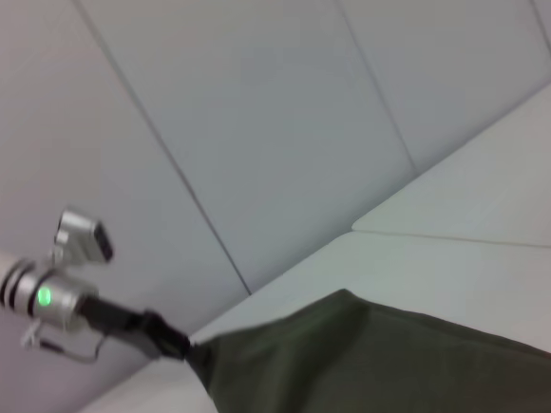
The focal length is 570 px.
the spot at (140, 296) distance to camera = 88 centimeters
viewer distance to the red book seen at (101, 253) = Can't see any red book
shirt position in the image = (407, 375)
